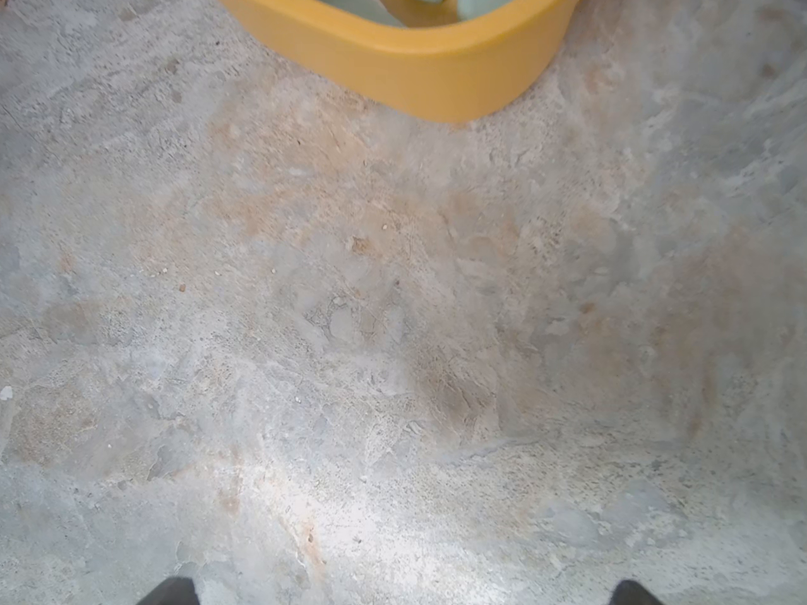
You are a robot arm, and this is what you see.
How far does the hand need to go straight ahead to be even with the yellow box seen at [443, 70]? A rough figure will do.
0.08 meters more.

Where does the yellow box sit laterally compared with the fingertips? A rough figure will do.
Best guess: 0.01 meters right.

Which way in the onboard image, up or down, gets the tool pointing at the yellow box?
Up in the wrist-cam view.

